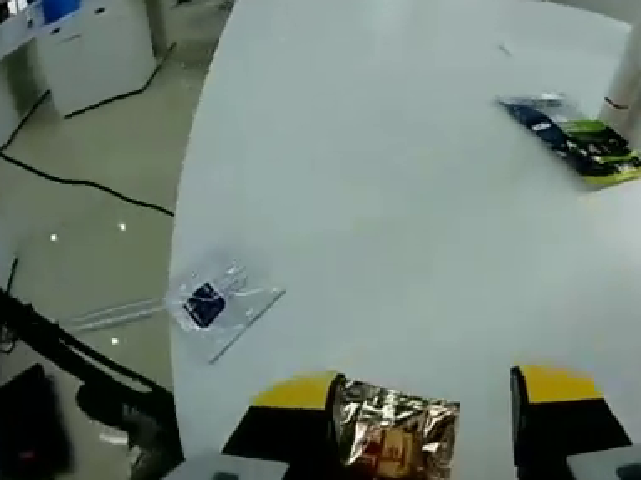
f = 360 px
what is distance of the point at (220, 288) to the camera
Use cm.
21.0 cm
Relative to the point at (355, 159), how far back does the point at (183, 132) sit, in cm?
144.7 cm
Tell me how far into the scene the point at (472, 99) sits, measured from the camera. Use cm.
33.5 cm
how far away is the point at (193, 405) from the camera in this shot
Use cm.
16.6 cm
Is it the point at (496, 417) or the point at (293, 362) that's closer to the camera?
the point at (496, 417)
